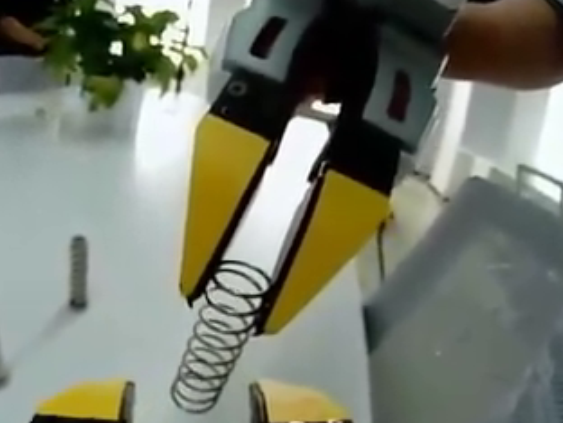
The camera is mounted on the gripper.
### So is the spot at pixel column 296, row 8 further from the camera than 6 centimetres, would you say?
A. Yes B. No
A.

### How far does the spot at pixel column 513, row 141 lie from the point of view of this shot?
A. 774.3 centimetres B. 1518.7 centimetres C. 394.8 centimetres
C.

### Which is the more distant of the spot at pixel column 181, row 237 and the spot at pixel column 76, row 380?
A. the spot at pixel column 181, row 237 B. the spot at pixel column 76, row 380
A.

